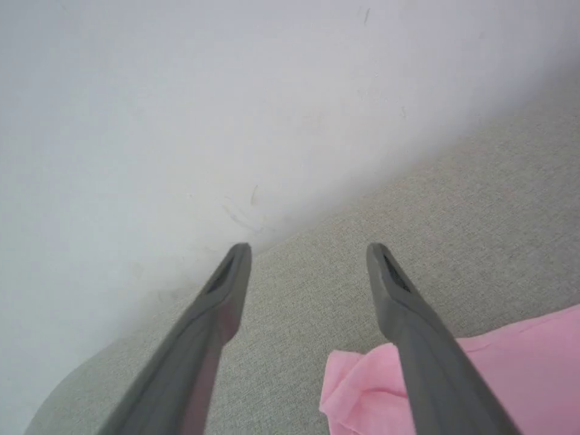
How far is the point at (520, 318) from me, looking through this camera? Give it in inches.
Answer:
6.4 inches.
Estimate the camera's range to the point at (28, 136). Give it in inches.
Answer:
10.7 inches.
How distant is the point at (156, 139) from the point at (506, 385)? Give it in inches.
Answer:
13.4 inches.
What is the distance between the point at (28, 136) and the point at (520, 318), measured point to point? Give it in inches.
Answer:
16.0 inches.
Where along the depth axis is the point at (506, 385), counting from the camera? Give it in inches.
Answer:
5.7 inches.
